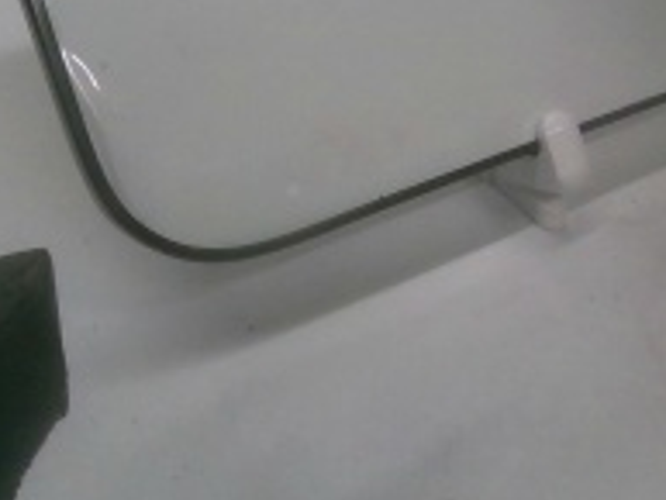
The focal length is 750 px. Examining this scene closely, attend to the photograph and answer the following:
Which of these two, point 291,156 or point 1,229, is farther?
point 1,229

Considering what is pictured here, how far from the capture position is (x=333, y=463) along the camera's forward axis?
0.544 ft

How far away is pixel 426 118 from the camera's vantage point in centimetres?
19.2

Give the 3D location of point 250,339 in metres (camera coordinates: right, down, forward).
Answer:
(-0.021, 0.022, 0.188)

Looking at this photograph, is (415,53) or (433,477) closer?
(433,477)

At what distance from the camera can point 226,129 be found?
169 millimetres

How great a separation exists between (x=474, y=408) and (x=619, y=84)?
0.110m

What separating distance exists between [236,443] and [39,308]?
3.59 inches

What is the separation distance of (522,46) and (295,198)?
81 millimetres

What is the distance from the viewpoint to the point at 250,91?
171 millimetres

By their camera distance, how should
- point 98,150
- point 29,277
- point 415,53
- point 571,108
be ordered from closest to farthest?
point 29,277 < point 98,150 < point 415,53 < point 571,108

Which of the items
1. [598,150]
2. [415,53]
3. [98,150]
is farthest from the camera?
[598,150]

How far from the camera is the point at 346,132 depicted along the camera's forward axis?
0.182 metres

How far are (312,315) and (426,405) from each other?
0.038 metres

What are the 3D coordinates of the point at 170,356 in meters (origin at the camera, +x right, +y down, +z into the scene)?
(-0.040, 0.026, 0.183)

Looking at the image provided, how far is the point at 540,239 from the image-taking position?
8.68 inches

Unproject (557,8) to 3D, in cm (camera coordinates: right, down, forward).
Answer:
(6.4, -6.9, 21.1)

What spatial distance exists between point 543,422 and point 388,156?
0.243 feet

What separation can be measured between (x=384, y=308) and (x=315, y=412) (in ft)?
0.119

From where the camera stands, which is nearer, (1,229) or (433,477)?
(433,477)

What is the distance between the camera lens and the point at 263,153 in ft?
0.569

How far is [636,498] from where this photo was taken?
6.49 inches

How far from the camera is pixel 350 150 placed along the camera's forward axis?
183 millimetres
